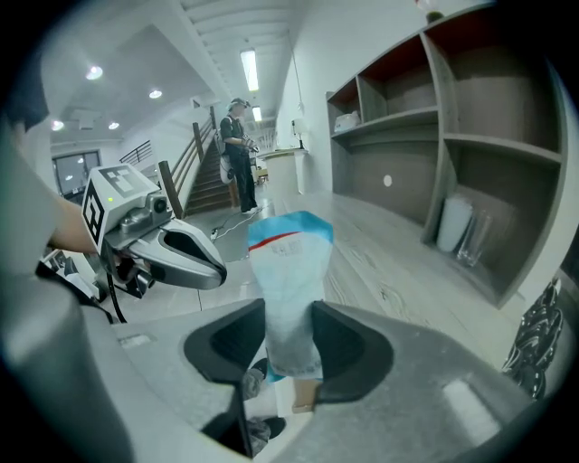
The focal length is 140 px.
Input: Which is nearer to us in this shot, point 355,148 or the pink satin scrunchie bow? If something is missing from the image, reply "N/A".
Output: N/A
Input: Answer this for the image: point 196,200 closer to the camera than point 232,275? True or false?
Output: false
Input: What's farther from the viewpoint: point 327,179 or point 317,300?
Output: Looks like point 327,179.
